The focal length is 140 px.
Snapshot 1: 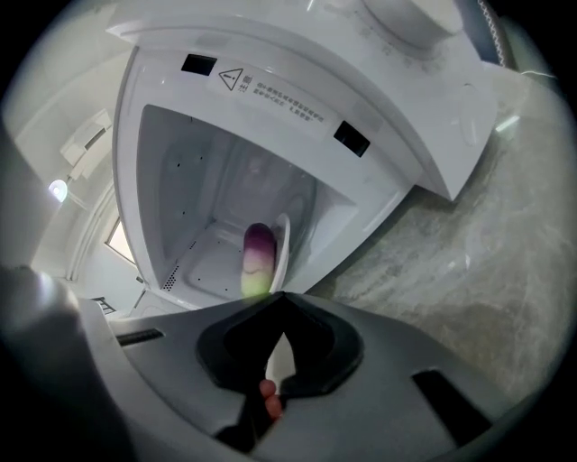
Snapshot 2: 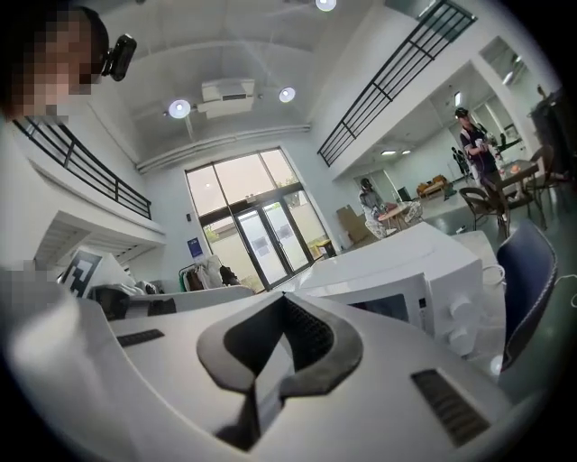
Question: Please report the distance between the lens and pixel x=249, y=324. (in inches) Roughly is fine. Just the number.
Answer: 3

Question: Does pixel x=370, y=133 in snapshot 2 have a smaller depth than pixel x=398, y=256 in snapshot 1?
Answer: Nope.

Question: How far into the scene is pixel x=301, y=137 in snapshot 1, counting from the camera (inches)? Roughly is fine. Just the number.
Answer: 3

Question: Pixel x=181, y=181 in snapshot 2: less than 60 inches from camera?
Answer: Nope.

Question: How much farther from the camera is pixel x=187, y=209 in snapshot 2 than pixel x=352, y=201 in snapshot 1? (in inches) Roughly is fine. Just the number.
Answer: 123

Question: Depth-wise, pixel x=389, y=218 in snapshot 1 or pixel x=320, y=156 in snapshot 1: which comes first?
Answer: pixel x=320, y=156 in snapshot 1

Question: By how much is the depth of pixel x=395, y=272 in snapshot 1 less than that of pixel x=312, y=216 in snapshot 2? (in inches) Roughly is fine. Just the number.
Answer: 170

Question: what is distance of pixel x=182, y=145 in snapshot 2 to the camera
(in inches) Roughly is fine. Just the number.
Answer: 121

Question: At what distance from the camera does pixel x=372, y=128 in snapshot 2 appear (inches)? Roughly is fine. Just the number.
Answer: 108

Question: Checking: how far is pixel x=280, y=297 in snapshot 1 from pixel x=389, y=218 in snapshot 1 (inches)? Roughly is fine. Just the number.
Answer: 5

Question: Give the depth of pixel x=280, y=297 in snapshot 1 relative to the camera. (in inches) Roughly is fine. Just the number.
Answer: 4

